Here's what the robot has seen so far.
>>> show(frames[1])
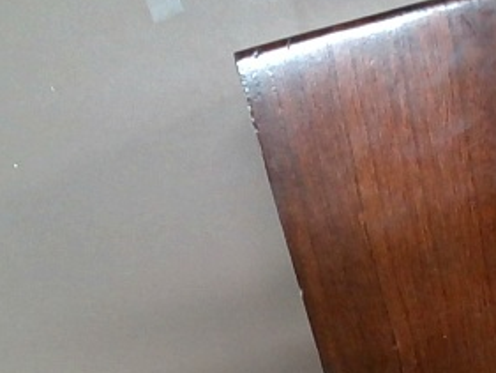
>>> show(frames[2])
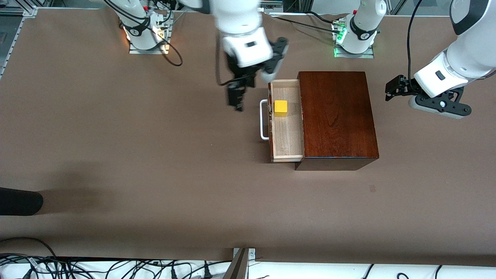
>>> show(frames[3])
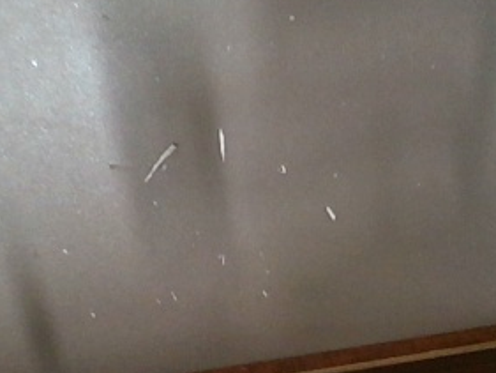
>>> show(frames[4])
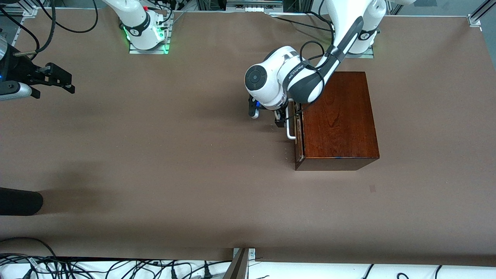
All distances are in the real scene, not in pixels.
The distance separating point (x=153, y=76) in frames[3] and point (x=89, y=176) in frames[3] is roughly 4.1 cm.
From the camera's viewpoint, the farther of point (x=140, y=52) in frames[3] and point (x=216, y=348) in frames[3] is point (x=216, y=348) in frames[3].
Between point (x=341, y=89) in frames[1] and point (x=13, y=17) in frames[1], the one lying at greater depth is point (x=13, y=17) in frames[1].
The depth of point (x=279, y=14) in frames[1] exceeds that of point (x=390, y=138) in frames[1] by 20.6 cm.
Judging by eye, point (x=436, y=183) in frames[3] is 25.5 cm from the camera.
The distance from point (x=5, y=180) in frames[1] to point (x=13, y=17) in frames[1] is 12.0 cm.
